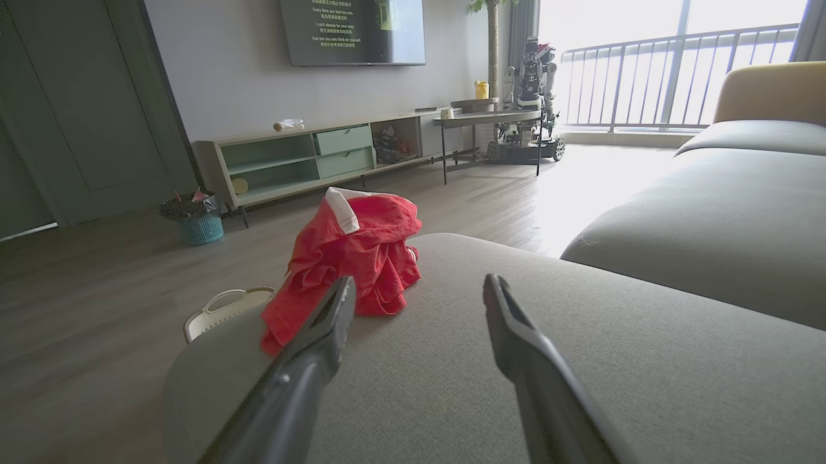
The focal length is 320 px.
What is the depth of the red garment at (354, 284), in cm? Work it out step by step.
Real span ~ 14.8 cm
Endpoints: (292, 256), (403, 307)
Span in the image = sqrt((403 - 292)**2 + (307 - 256)**2) = 122 px
Distance = focal length * real span / span in the image = 320 * 14.8 / 122 = 38.8 cm
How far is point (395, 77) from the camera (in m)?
2.71
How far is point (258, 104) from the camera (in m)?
2.07
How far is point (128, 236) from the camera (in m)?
2.07
